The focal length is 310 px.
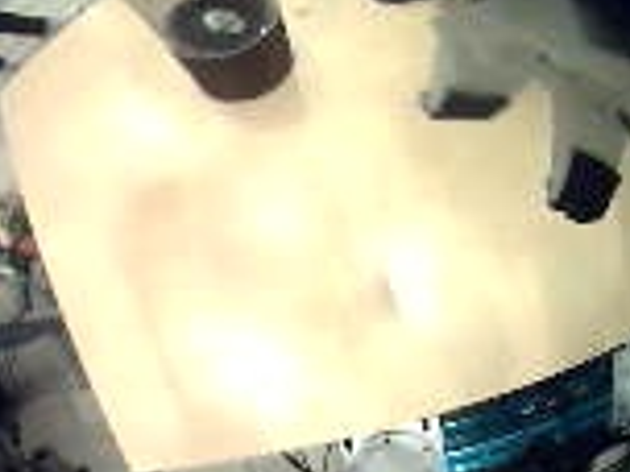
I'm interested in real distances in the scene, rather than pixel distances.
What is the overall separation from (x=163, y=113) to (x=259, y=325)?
0.291 m

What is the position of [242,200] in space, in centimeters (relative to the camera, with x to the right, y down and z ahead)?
(-7.8, -4.2, 36.2)

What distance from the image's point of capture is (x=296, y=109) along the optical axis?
37.5cm

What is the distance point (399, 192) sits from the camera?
1.182 feet

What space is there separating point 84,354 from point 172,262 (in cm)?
19.9

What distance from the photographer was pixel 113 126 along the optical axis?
38.2 cm

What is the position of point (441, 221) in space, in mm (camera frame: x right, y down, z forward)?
(135, -22, 356)

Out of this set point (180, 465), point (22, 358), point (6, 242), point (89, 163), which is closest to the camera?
point (180, 465)

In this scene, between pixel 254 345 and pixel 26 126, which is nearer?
pixel 254 345

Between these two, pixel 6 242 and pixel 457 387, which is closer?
pixel 457 387

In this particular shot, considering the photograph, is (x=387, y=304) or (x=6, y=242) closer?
(x=387, y=304)

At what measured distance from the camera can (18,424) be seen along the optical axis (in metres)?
0.976

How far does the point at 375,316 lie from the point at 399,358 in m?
0.054

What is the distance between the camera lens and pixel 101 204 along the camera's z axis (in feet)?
1.204

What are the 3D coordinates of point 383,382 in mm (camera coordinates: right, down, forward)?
(85, 155, 332)

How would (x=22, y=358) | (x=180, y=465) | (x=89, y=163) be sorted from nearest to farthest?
(x=180, y=465) → (x=89, y=163) → (x=22, y=358)

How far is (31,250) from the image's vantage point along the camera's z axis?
0.901 metres

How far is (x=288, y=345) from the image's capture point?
0.338 metres

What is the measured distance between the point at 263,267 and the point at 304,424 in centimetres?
19.2

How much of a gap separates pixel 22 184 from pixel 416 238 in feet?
1.831

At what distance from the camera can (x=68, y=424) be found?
99.5 cm

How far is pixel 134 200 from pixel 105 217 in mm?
49

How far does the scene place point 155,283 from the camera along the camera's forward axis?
351 mm
